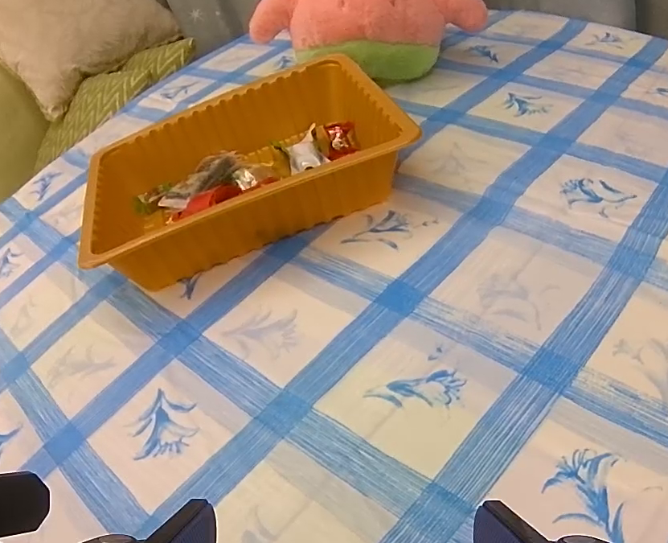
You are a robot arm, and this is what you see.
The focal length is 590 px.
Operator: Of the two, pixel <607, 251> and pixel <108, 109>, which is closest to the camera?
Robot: pixel <607, 251>
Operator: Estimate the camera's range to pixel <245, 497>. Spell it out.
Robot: thirty-two centimetres
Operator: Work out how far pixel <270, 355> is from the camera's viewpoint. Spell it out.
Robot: thirty-nine centimetres
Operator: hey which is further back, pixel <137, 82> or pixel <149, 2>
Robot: pixel <149, 2>
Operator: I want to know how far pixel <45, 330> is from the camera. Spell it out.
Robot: forty-eight centimetres
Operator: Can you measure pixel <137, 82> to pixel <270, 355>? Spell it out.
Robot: ninety-nine centimetres
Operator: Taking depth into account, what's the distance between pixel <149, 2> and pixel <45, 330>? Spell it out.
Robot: one hundred twenty-two centimetres
